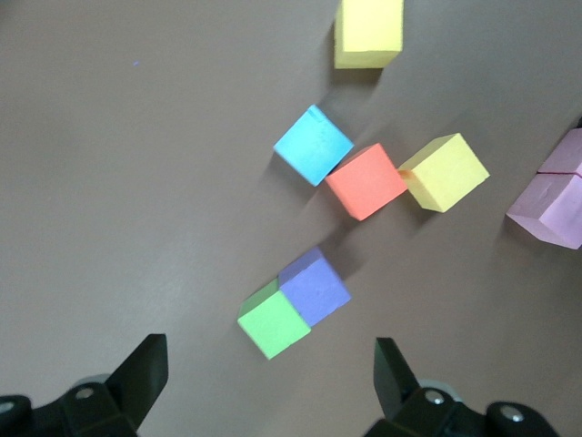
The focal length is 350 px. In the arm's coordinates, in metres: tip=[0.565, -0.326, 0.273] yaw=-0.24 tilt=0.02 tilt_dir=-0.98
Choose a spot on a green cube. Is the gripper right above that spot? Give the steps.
Green cube: at (272, 320)
Going straight down, the gripper lands at: (282, 249)
Offset right in the image ≈ -0.012 m
Offset up in the image ≈ -0.070 m
Image right, in the arm's axes = (cos(yaw), sin(yaw)) = (cos(-0.24), sin(-0.24)) = (0.971, -0.238)
Image up, in the arm's axes = (-sin(yaw), cos(yaw)) = (0.238, 0.971)
Move = offset right · image right + offset up · image up = -0.012 · (0.971, -0.238) + (-0.070) · (0.238, 0.971) = (-0.028, -0.065) m
Target = tip + move = (0.565, -0.326) + (-0.028, -0.065) = (0.537, -0.391) m
Length of the move = √((-0.028)² + (-0.065)²) = 0.071 m
Lined up (within 0.02 m)? 0.071 ≥ 0.02, so no
